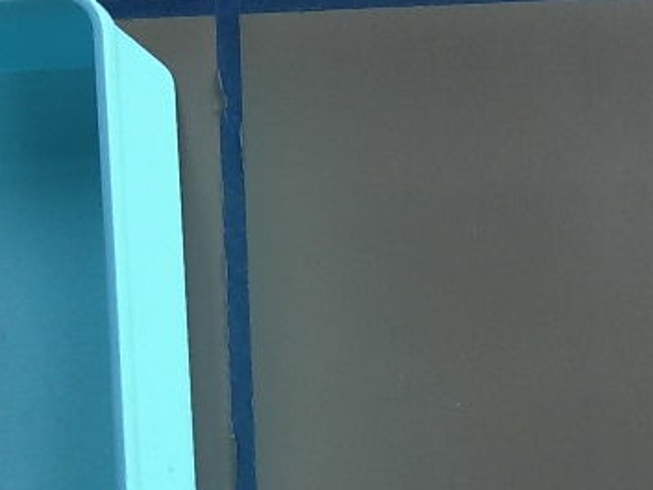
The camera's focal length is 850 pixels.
The distance from the camera to pixel (396, 220) is 37 centimetres.
Pixel (372, 489) sits 38 centimetres from the camera.
Pixel (306, 69) has a depth from the camera of 36 centimetres.
The distance from the camera to pixel (239, 269) is 37 centimetres.
